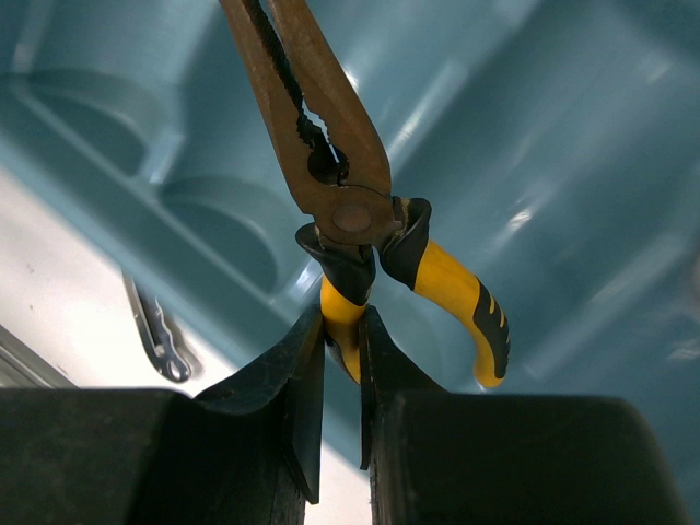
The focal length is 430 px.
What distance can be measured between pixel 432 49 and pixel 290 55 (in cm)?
18.4

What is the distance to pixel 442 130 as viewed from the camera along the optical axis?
21.1 centimetres

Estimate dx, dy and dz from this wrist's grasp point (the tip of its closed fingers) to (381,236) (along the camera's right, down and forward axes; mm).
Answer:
(11, -25, -45)

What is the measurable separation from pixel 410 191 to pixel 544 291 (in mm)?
93

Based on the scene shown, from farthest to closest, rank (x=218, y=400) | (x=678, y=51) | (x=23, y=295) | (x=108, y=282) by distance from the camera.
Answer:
(x=23, y=295) → (x=108, y=282) → (x=678, y=51) → (x=218, y=400)

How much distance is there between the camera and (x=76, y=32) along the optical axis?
11.05 inches

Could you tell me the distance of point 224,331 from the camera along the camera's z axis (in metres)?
0.24

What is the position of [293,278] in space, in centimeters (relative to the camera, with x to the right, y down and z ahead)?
(-4.0, 1.1, 25.9)

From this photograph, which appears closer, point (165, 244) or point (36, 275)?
point (165, 244)

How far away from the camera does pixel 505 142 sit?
9.44 inches

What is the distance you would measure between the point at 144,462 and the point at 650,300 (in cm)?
28.4

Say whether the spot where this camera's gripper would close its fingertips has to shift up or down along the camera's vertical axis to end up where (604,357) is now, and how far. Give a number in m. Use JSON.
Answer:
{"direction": "down", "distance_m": 0.042}

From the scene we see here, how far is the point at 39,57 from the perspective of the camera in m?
0.28

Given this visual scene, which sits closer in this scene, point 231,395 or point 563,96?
point 231,395

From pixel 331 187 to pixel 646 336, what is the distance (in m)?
0.25

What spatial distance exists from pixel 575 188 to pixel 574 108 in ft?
0.14

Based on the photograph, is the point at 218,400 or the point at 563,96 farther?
the point at 563,96

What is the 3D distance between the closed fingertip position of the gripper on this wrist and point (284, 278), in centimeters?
12.6

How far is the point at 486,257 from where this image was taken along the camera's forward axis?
0.842ft

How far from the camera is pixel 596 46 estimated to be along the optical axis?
21.3 centimetres

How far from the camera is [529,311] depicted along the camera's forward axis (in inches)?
9.37

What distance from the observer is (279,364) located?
9.0cm

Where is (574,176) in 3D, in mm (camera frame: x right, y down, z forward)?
(116, -45, 230)

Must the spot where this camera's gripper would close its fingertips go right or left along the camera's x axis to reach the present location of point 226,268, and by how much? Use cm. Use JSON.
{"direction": "left", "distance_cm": 7.7}

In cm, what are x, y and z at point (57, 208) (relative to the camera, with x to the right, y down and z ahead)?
(-17.4, -2.9, 24.5)

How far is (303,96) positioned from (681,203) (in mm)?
187

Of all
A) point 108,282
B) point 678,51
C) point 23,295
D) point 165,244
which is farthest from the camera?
point 23,295
